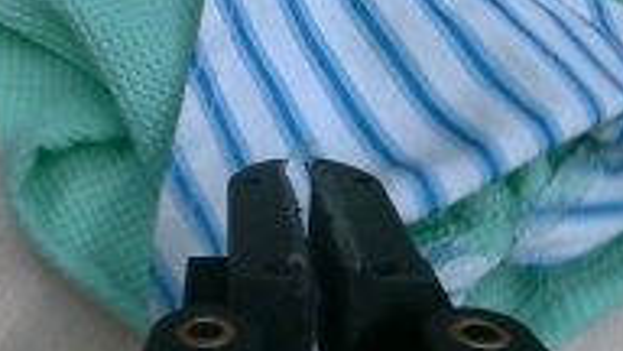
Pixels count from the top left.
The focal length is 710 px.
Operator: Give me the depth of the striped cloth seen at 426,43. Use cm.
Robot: approx. 16.6 centimetres
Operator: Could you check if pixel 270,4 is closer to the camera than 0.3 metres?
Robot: yes
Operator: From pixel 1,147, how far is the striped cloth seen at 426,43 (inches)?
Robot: approx. 4.0 inches
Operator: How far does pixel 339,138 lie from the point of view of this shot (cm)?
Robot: approx. 15.2 centimetres
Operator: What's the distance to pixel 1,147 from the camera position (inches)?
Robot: approx. 6.2 inches
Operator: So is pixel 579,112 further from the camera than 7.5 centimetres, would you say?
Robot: yes
